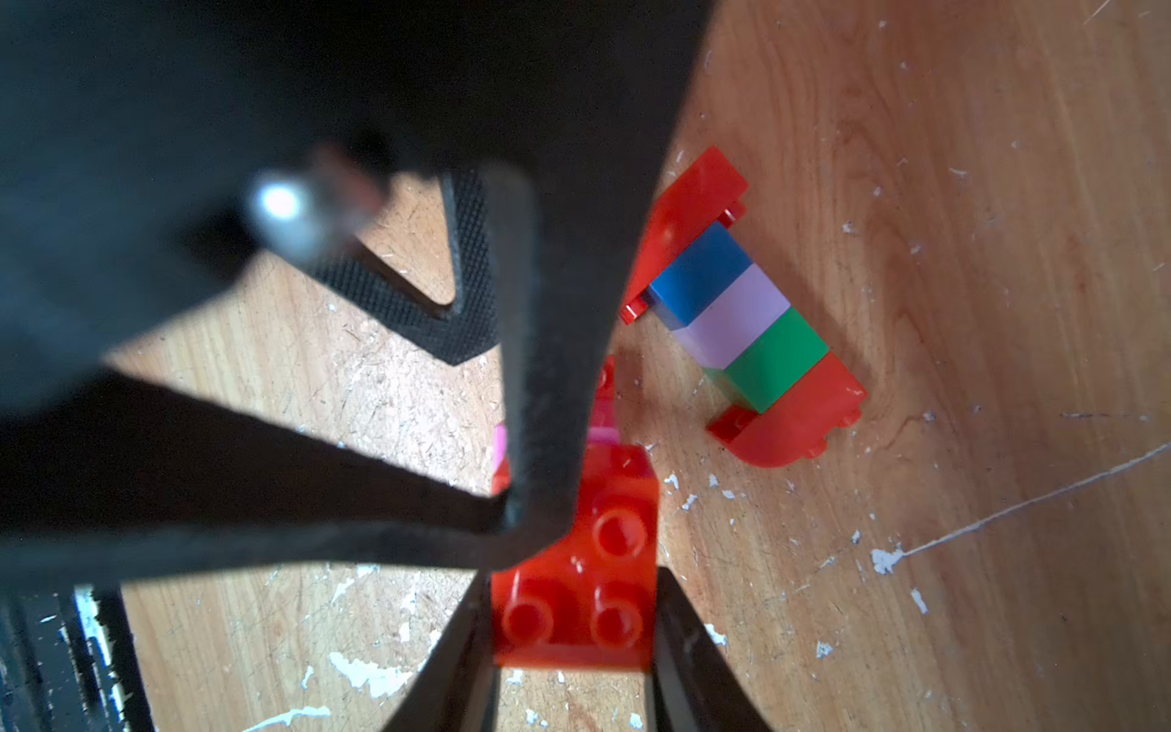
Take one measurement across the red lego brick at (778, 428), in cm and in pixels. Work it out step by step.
True size ≈ 4.9 cm
Opposite edges: (733, 453), (860, 385)
Apparent size = √((860 − 733)² + (453 − 385)²) = 144 px
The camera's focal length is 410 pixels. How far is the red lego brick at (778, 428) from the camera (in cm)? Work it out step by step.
Depth = focal length × true size ÷ apparent size = 410 × 4.9 ÷ 144 = 14.0 cm
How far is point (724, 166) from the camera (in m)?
0.144
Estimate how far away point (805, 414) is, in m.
0.142
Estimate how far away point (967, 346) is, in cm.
16.9
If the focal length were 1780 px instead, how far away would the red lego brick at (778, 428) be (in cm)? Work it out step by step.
Depth = focal length × true size ÷ apparent size = 1780 × 4.9 ÷ 144 = 60.6 cm
